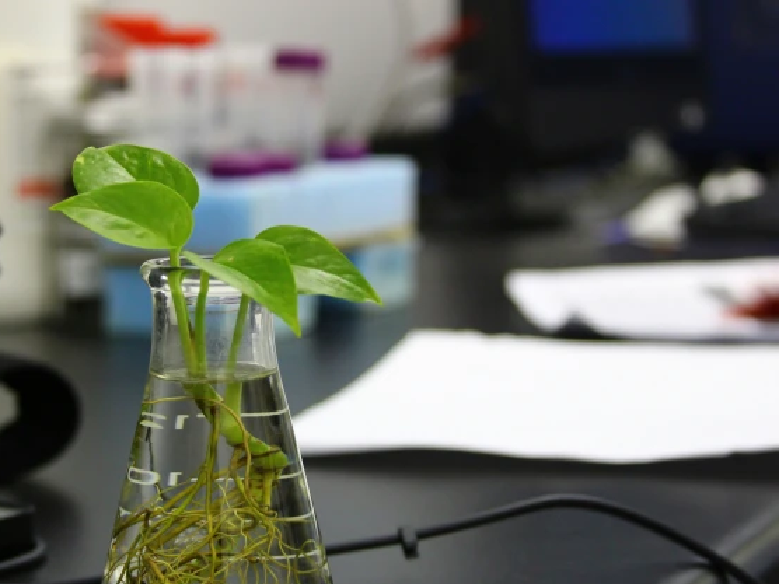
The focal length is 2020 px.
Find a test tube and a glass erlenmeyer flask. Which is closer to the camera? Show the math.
Test tube: pixel (300, 102), depth ≈ 118.4 cm
Glass erlenmeyer flask: pixel (213, 507), depth ≈ 51.8 cm
Comparison: 51.8 < 118.4
Answer: glass erlenmeyer flask
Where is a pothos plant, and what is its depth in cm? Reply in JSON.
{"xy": [216, 489], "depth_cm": 51.9}
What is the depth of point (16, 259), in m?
1.06
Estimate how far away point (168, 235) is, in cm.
50.5
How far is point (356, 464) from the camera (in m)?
0.76
